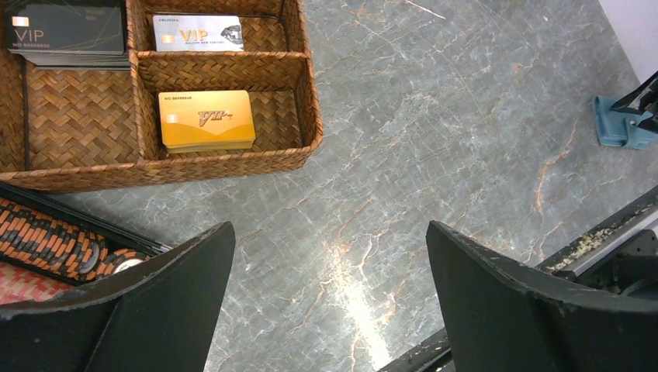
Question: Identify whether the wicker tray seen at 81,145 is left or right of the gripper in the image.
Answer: left

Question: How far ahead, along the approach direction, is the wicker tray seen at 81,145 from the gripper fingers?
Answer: 15.1cm

